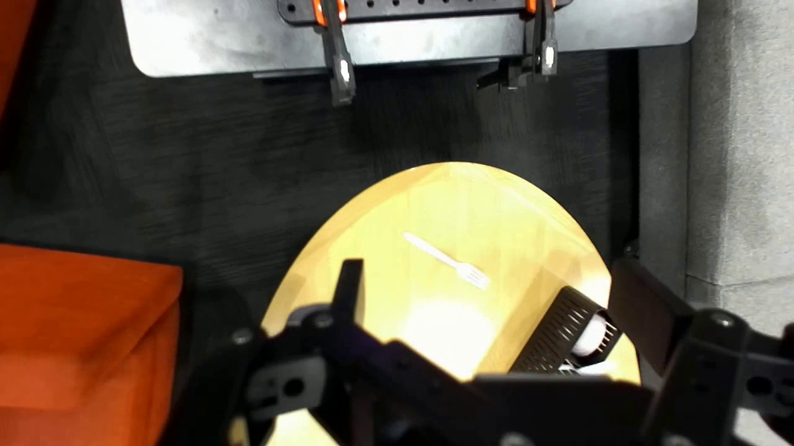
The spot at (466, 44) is 21 centimetres above the table.
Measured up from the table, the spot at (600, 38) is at 21 centimetres.
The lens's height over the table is 68 centimetres.
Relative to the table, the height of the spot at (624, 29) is 21 centimetres.
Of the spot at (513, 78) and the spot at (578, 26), the spot at (578, 26) is higher.
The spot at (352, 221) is 0 centimetres above the table.
